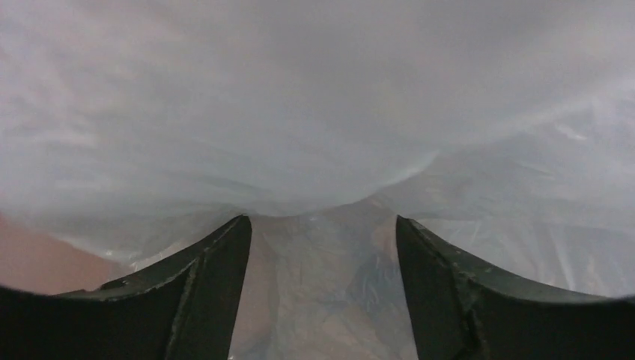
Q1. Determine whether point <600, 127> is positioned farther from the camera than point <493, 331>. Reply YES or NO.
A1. YES.

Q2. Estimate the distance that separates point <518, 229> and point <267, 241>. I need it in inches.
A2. 4.6

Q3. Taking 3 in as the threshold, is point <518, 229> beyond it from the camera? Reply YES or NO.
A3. YES.

